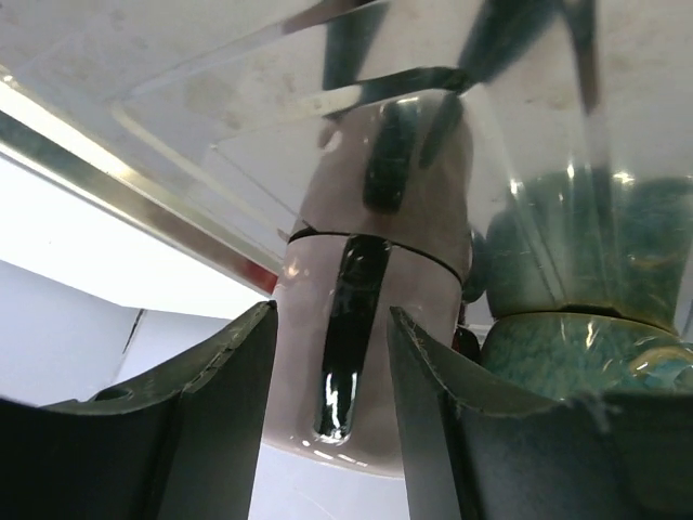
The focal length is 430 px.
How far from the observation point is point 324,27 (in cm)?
8.4

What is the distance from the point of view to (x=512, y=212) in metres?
0.13

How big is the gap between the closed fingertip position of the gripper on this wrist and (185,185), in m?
0.08

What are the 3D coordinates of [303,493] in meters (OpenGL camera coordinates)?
(-0.039, -0.218, -0.403)

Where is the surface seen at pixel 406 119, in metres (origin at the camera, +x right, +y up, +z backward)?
(0.015, 0.035, -0.102)

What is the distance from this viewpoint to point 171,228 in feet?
0.68

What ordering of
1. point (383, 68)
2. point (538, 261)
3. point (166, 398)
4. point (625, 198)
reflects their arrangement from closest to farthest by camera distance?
1. point (166, 398)
2. point (383, 68)
3. point (625, 198)
4. point (538, 261)

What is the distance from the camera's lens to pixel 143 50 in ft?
0.33

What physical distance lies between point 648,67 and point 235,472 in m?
0.12

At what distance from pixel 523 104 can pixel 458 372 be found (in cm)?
5.8

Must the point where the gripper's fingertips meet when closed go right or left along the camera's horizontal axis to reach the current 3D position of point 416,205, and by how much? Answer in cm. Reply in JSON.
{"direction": "right", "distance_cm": 2.8}

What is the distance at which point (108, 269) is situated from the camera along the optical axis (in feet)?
1.22

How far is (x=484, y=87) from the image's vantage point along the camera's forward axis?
89mm

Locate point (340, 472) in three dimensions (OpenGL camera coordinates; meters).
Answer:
(-0.003, -0.192, -0.392)

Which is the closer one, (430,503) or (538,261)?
(430,503)

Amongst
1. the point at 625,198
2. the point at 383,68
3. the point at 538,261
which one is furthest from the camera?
the point at 538,261

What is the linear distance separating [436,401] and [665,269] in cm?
11.9

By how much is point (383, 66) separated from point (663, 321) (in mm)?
173

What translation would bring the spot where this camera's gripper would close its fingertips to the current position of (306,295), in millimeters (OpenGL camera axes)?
(-8, 6, -4)

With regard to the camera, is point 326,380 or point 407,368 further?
point 326,380

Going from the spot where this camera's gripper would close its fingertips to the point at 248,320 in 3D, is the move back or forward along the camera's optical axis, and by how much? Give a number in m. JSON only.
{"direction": "back", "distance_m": 0.024}

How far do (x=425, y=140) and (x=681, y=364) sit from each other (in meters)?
0.13

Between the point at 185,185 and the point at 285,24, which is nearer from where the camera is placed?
the point at 285,24

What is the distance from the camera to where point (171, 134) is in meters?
0.14

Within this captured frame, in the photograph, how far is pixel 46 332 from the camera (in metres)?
0.52

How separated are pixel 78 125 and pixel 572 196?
15.8 centimetres

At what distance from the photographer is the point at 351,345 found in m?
0.14
